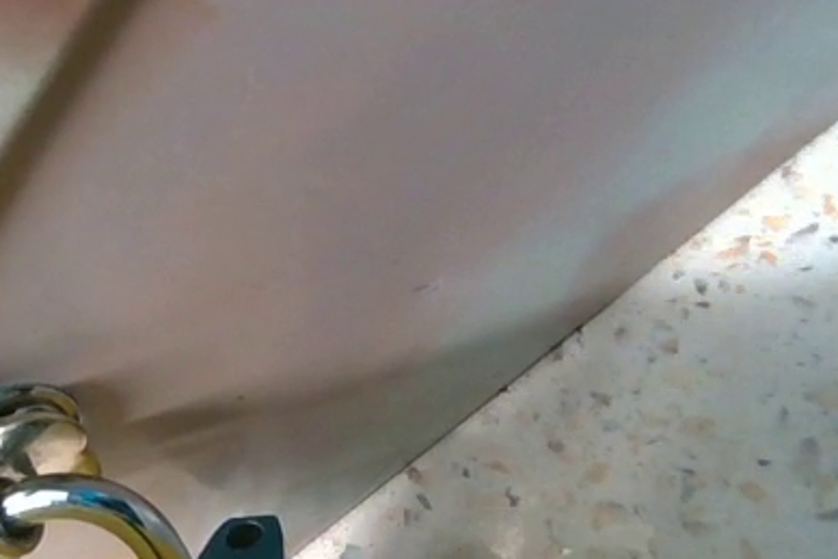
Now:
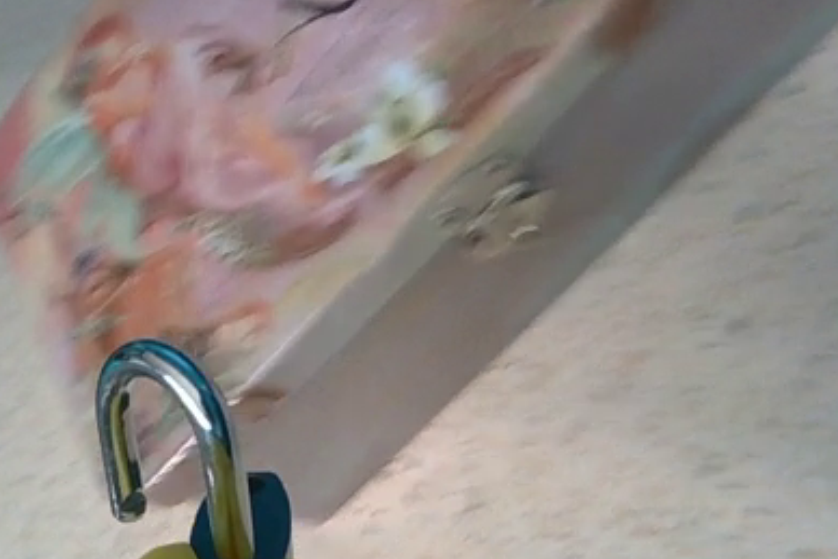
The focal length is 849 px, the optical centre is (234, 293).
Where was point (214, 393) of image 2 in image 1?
moved
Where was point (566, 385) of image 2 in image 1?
out of view
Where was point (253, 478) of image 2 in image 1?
on the gripper
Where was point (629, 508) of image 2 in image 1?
out of view
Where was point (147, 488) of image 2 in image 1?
out of view
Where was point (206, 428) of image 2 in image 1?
moved
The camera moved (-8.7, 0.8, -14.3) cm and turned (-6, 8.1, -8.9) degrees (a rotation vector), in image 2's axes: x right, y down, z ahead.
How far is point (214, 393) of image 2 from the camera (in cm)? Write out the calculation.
Same point in image 1: it moved, so can't triangulate
Estimated depth ≈ 8.8 cm
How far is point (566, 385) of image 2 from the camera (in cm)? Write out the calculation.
Same point in image 1: out of view, so can't triangulate
Estimated depth ≈ 24.4 cm
